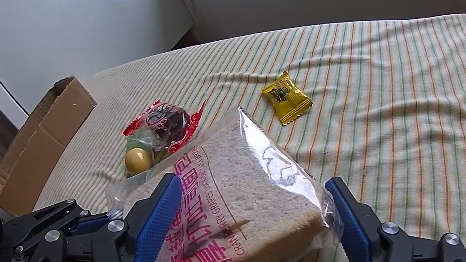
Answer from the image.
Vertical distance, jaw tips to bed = 0.7 inches.
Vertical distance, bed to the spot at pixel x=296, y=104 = 0.0 inches.
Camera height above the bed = 5.1 inches.
